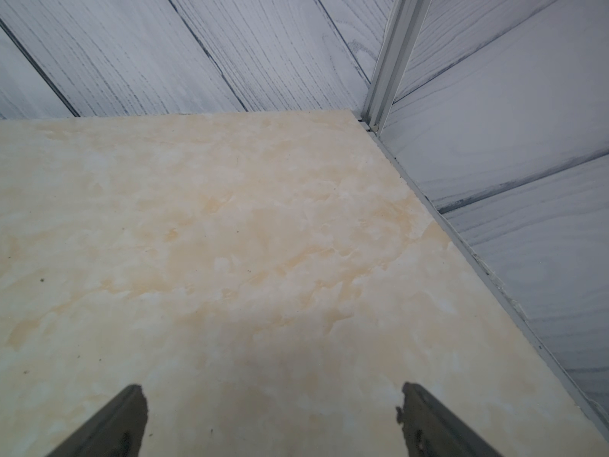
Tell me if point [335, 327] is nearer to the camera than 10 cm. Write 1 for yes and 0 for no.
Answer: 0
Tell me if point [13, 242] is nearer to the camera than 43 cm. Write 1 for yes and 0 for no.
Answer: 1
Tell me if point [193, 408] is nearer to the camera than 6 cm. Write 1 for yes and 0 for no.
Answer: 0
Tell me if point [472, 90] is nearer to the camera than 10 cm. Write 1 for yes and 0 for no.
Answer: 0
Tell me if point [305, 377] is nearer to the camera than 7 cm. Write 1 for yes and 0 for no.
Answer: 0
